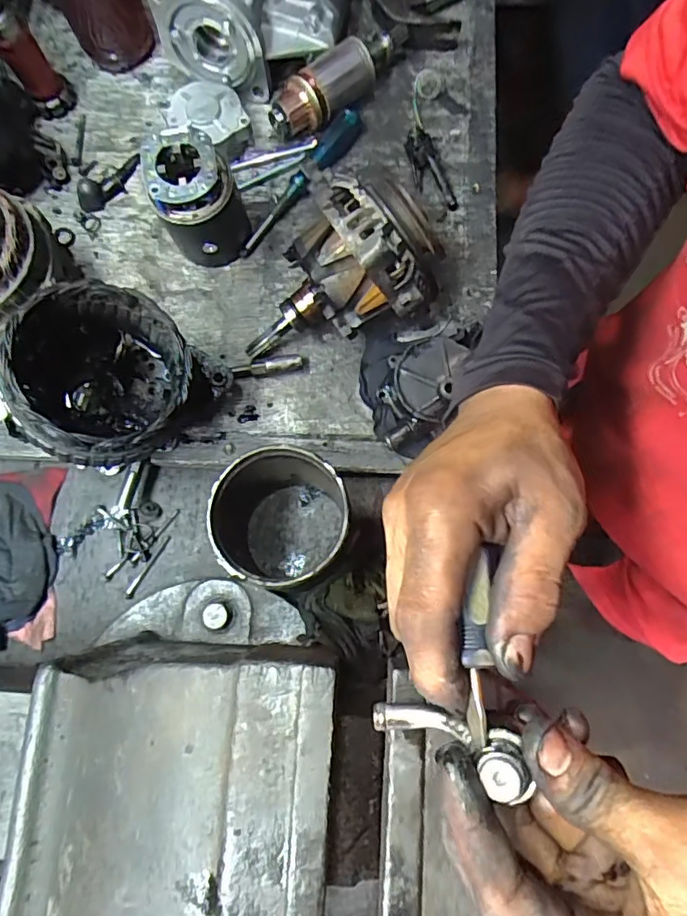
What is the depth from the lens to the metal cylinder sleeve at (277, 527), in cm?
46.8
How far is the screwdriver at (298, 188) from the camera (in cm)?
55.1
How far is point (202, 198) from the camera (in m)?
0.463
